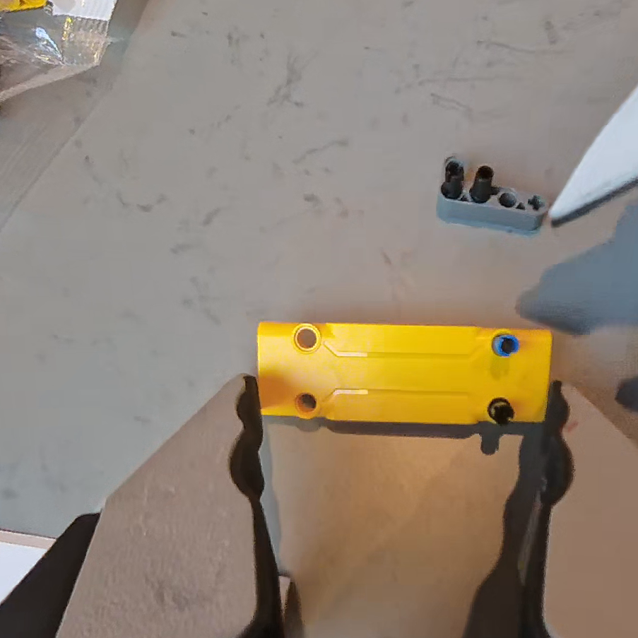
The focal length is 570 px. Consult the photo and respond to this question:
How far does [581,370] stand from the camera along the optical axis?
148mm

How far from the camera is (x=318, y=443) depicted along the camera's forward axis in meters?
0.149

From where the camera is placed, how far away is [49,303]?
17.6 centimetres

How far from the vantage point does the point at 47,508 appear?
0.492ft

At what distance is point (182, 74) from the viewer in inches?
8.07

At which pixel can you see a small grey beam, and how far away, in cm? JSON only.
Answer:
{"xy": [493, 205], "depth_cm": 16.4}

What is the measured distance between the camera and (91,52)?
0.661 feet

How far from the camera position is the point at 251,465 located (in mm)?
105

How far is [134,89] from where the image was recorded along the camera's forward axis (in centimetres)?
20.4

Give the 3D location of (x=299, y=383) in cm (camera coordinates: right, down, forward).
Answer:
(-0.4, 1.8, 14.4)

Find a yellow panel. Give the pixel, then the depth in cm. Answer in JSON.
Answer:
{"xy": [401, 372], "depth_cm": 13.9}

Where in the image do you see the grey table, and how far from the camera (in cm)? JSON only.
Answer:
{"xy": [350, 51], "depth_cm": 20.3}

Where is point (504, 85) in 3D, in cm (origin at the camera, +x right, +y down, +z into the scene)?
(6.1, -6.9, 19.1)
